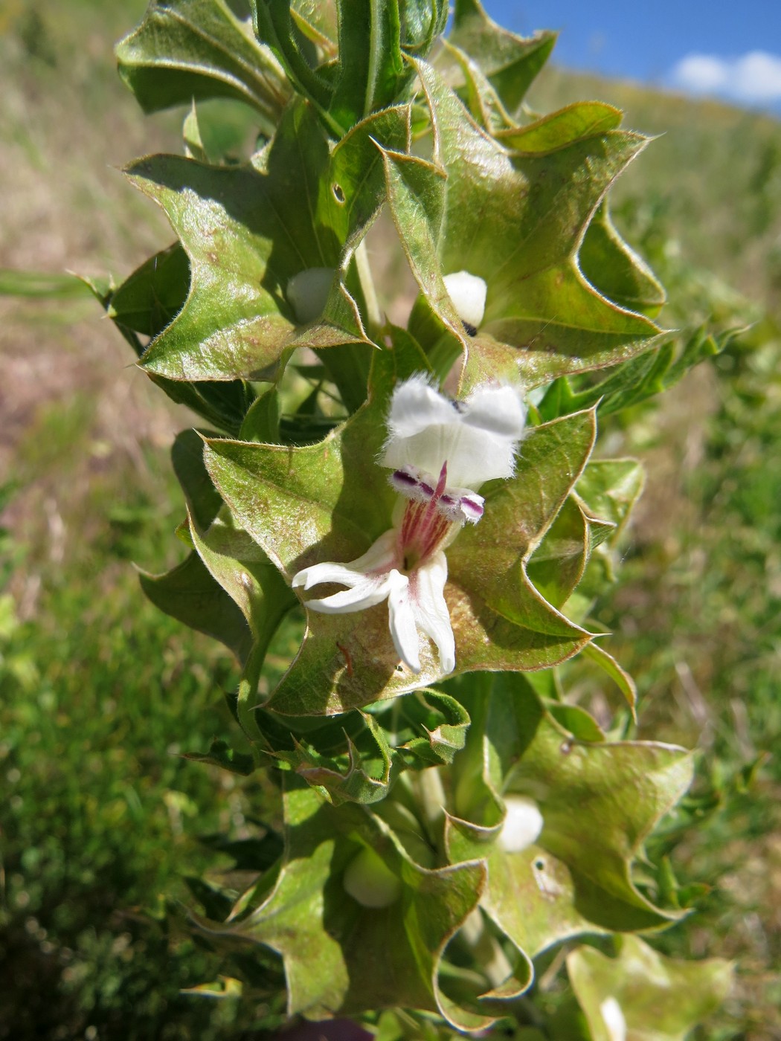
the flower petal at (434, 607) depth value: 4.7 inches
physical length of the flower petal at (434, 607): 0.5 inches
